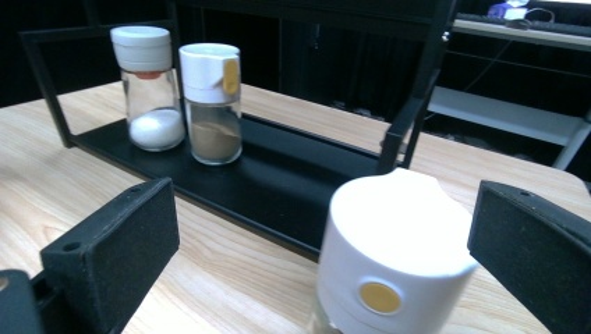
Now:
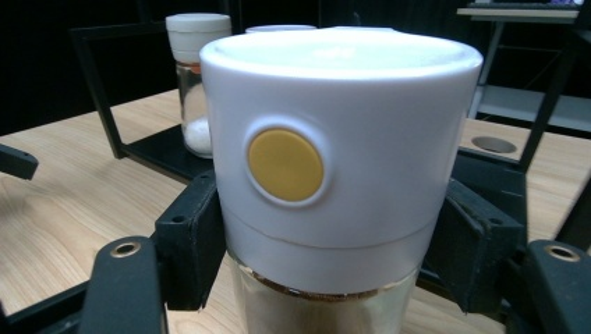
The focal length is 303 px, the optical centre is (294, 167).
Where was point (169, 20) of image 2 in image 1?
[113, 33]
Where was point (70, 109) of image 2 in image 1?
[15, 89]
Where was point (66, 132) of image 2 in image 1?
[13, 119]
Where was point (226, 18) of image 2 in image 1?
[166, 34]
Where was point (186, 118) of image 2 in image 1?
[130, 115]
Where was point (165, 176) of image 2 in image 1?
[111, 165]
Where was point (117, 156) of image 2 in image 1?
[66, 145]
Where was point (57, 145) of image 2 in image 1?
[5, 132]
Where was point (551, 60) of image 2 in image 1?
[486, 67]
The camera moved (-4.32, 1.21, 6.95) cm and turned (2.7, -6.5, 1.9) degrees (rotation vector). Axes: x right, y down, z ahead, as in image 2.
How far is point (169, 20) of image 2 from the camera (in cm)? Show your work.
In image 1: (113, 33)
Lens distortion: small
With the camera's turn undone = (113, 33) rotated by (-2.7, 6.5, -1.9) degrees = (156, 62)
Shift in y = 62 - 20 = 42 px
Pixels from centre = 62 - 167 = -105 px
Depth = (focal length × move down - pixels from centre × move ahead) / shift = (303 × 1.21 - (-105) × 6.95) / 42 = (366.63 - (-729.75)) / 42 = 1096.38 / 42 = 26.1 cm
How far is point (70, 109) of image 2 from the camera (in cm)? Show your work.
In image 1: (15, 89)
Lens distortion: small
With the camera's turn undone = (15, 89) rotated by (-2.7, 6.5, -1.9) degrees = (73, 118)
Shift in y = 118 - 109 = 9 px, too small to triangulate
Estimated depth ≈ 77.8 cm
